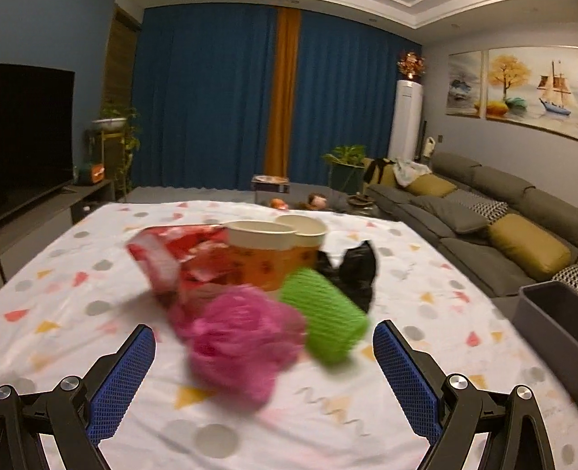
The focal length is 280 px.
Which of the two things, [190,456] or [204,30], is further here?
[204,30]

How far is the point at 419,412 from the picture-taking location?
6.4cm

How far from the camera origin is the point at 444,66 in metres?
2.519

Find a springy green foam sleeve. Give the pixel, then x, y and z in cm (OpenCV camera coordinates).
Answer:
(323, 319), at (3.3, 7.9, 24.9)

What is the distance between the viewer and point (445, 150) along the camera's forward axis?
2.769 m

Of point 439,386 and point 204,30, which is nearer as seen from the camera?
point 439,386

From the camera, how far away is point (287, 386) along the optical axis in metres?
0.209

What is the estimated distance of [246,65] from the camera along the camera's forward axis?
276.2 cm

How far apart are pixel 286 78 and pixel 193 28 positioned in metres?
1.339

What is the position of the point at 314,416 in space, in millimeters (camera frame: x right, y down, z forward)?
(23, 142, 183)

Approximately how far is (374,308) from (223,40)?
341.8cm

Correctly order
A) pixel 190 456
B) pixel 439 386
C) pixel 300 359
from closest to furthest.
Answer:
pixel 439 386, pixel 190 456, pixel 300 359

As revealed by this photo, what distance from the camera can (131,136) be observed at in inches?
76.68

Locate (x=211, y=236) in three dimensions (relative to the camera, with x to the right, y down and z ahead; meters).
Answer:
(-0.077, 0.001, 0.267)

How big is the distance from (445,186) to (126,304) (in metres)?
2.594

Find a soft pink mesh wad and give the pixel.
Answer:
(240, 342)

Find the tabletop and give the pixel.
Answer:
(42, 369)

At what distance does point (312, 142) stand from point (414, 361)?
11.065ft

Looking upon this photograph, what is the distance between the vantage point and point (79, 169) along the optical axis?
1550 mm

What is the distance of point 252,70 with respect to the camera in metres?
2.796
